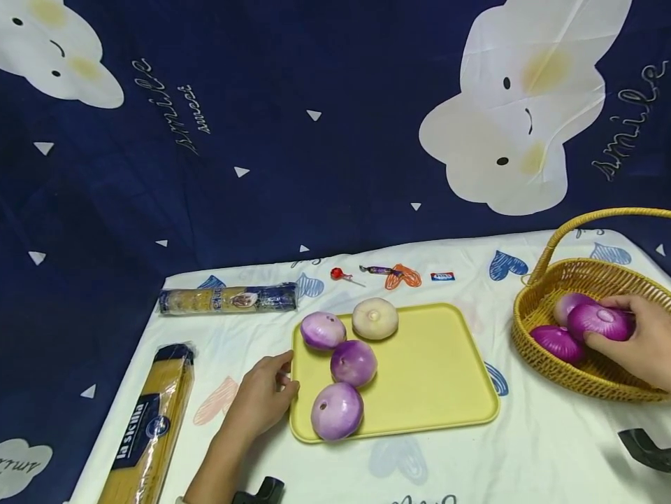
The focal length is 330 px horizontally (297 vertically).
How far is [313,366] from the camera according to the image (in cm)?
54.2

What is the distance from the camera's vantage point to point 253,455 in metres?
0.460

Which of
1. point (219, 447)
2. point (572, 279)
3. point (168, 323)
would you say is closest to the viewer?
point (219, 447)

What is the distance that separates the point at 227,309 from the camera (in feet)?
2.064

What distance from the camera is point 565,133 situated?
1.801 feet

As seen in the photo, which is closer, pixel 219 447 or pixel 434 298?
pixel 219 447

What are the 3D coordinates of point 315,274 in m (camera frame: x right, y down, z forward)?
(-0.041, 0.054, 0.694)

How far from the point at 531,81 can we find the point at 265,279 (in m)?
0.606

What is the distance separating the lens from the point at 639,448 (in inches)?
13.67

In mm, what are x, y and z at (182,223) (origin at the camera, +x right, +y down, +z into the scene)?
(-295, -60, 645)

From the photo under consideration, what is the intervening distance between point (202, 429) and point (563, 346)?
0.546m

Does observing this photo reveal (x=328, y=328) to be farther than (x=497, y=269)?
No

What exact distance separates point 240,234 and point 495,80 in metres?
0.527

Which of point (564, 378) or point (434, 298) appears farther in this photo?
point (434, 298)

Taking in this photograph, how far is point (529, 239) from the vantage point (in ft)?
2.292

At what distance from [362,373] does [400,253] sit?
32.7 centimetres

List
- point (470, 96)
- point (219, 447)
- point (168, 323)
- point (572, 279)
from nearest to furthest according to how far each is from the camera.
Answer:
point (219, 447)
point (470, 96)
point (572, 279)
point (168, 323)

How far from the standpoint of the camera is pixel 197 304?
2.086ft

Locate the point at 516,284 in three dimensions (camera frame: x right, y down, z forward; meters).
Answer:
(0.349, 0.070, 0.619)

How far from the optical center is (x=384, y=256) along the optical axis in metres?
0.720

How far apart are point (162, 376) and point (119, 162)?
15.20 inches

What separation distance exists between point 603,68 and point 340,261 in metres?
0.556

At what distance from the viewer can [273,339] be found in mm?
588
